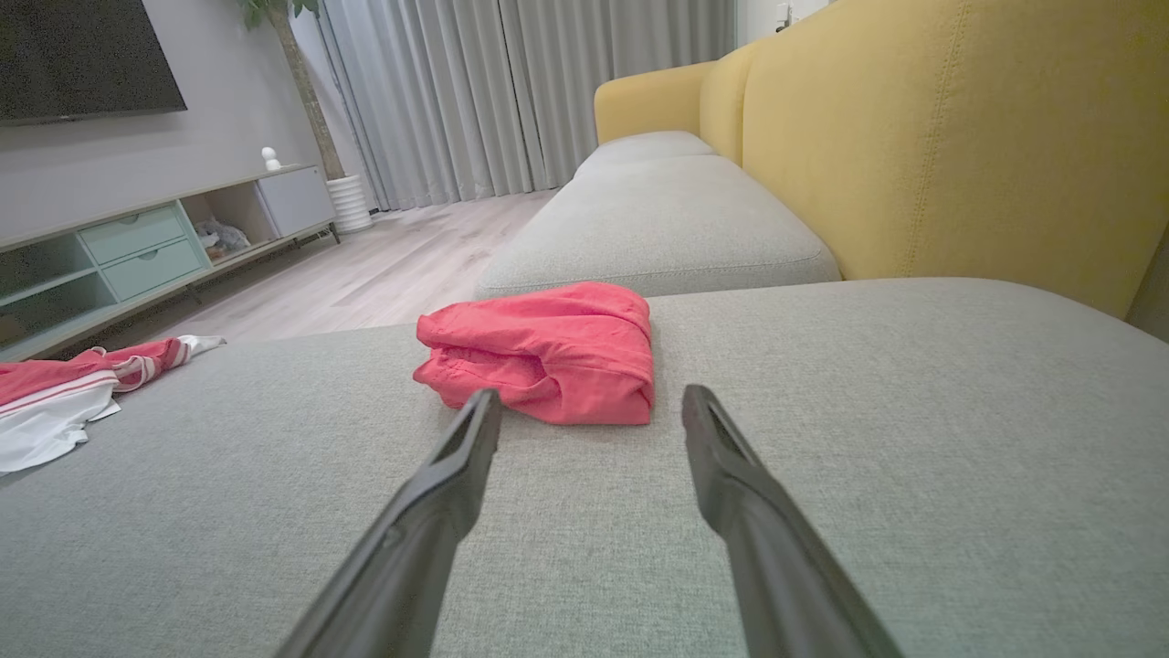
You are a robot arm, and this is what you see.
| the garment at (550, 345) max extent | 0.14 meters |
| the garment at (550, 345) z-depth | 0.27 meters |
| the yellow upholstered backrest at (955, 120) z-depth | 0.46 meters |
